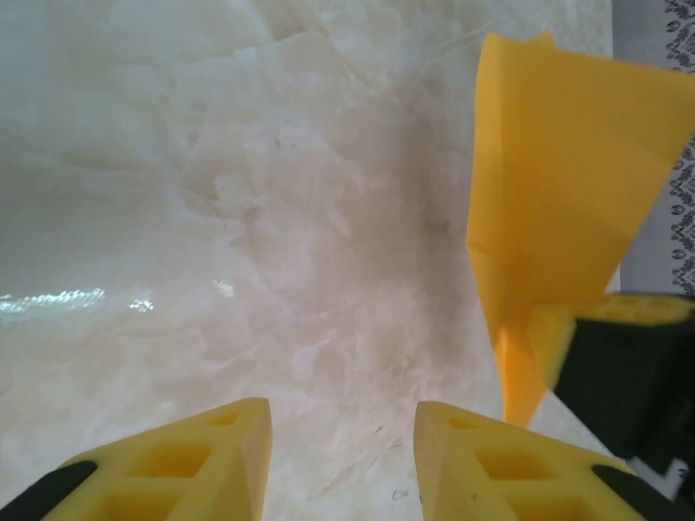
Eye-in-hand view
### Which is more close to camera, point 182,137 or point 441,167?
I'd say point 182,137.

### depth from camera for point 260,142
I'd estimate 17.3 cm.

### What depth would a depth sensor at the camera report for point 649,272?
Roughly 58.5 cm.

